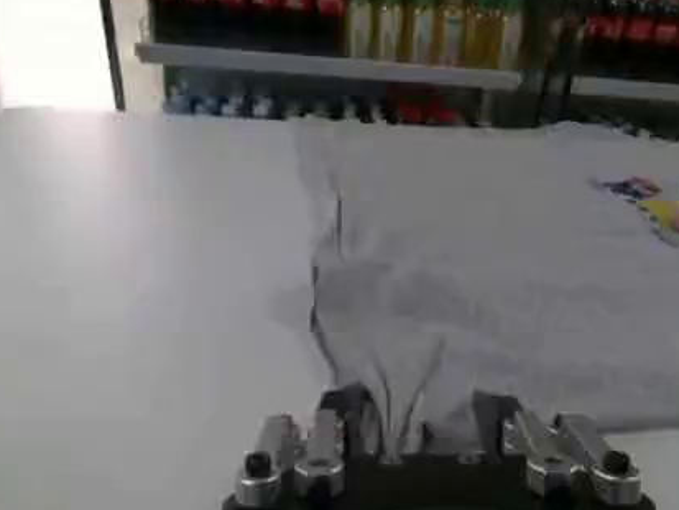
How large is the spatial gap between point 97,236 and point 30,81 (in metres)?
1.853

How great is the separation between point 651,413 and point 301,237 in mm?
228

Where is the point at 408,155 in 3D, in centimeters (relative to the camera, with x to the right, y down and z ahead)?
(6.6, -9.3, 50.8)

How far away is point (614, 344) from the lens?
0.272m

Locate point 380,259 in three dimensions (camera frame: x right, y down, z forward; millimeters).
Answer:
(26, 3, 337)

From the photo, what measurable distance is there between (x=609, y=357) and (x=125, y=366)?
232 mm

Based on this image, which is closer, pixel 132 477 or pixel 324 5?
pixel 132 477

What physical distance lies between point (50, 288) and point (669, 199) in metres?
0.483

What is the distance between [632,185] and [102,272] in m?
0.450

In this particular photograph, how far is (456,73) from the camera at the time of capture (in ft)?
4.192

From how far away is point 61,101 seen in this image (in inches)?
76.08

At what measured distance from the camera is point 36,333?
0.880 feet

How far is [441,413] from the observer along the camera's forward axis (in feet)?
0.701

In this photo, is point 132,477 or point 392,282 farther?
point 392,282

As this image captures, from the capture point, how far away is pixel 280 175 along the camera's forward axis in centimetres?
45.7

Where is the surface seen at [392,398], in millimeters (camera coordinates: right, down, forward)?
(22, 59, 220)

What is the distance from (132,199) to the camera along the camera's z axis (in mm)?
403

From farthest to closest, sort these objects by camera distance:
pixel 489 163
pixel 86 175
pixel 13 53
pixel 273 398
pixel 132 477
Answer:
pixel 13 53 > pixel 489 163 > pixel 86 175 > pixel 273 398 > pixel 132 477

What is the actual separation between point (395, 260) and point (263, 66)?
1.039 metres

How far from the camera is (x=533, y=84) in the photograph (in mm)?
1264

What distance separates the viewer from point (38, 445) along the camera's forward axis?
0.690 feet

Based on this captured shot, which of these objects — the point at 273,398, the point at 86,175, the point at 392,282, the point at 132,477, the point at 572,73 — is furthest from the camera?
the point at 572,73

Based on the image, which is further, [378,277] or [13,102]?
[13,102]
